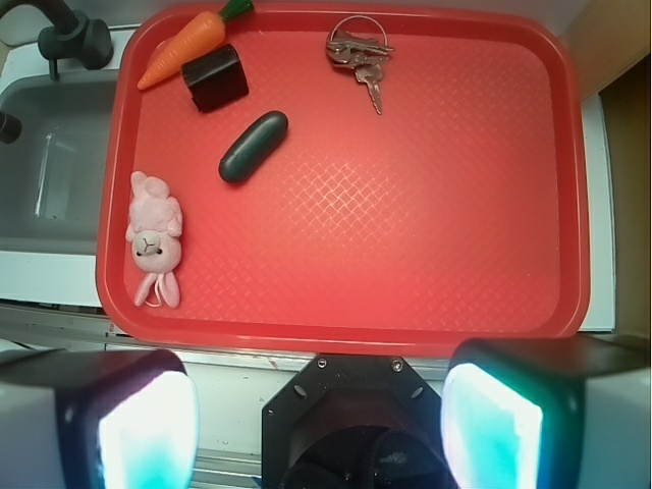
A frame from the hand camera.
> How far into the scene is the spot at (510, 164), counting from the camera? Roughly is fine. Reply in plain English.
Estimated at 12 inches.
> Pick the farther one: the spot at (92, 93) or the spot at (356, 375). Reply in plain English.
The spot at (92, 93), I'd say.
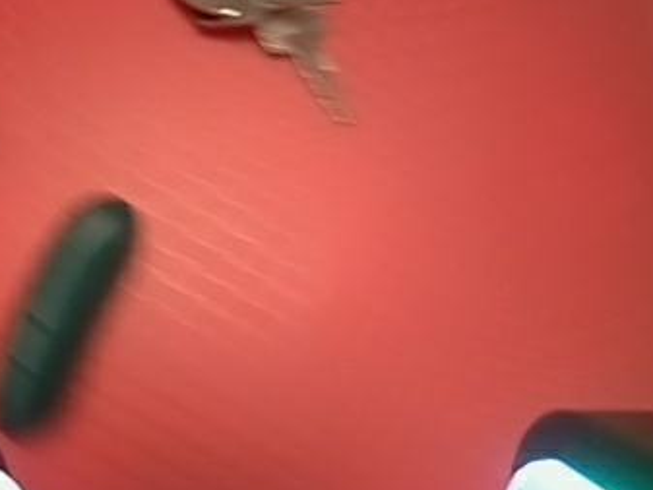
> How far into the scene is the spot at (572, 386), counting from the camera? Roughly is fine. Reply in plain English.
Estimated at 10 inches.
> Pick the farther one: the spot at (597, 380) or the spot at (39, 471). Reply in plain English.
The spot at (597, 380), I'd say.
